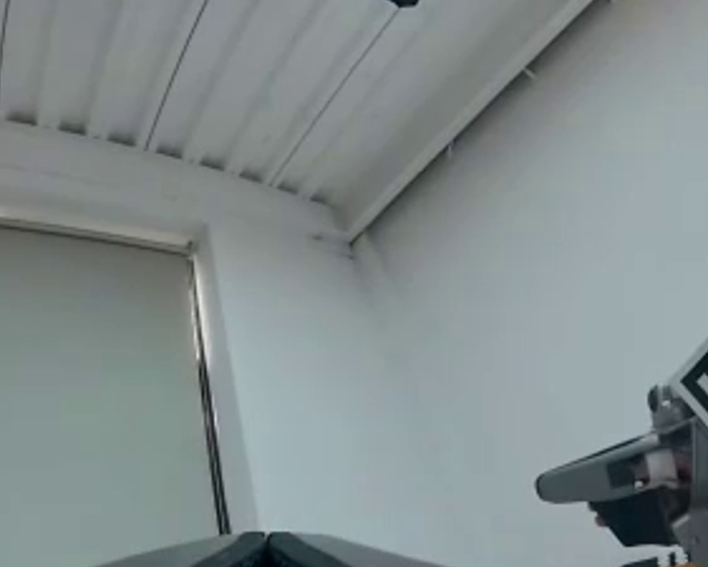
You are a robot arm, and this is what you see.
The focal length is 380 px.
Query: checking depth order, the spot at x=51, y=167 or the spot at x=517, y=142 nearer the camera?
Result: spot at x=51, y=167
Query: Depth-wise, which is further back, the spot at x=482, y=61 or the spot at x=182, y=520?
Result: spot at x=482, y=61
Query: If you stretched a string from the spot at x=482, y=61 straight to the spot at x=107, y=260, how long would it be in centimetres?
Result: 198
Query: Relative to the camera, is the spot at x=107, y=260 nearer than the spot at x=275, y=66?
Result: yes
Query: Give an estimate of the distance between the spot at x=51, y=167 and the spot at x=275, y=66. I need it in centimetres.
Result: 103
